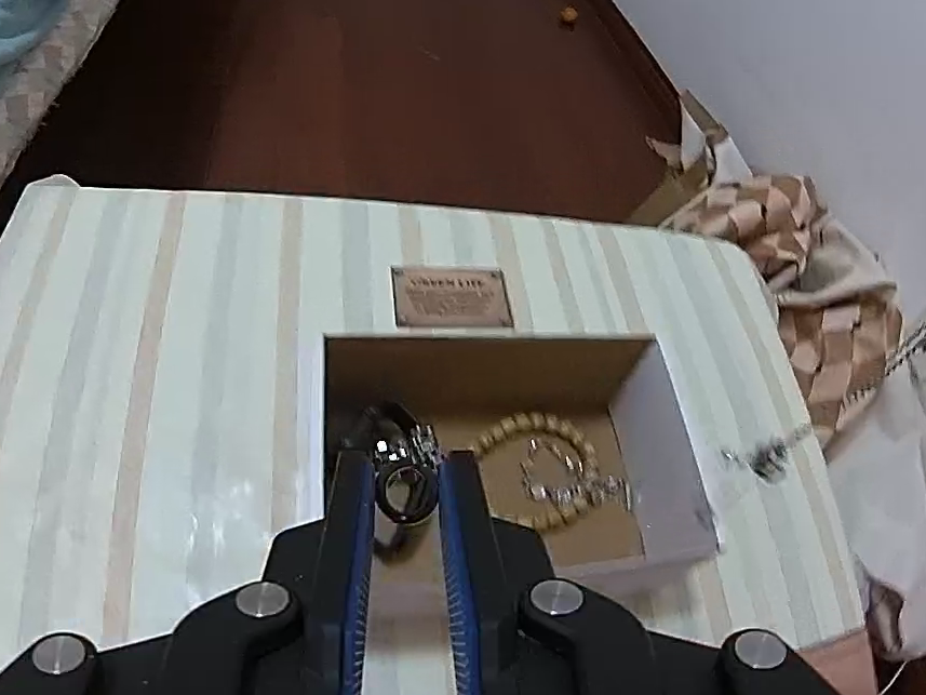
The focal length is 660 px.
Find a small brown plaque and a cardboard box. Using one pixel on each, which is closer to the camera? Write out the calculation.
Small brown plaque: at (435, 297), depth ≈ 41.9 cm
Cardboard box: at (459, 385), depth ≈ 34.2 cm
Comparison: 34.2 < 41.9
Answer: cardboard box
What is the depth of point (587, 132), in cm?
135.3
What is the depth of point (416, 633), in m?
0.287
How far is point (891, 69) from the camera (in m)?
0.726
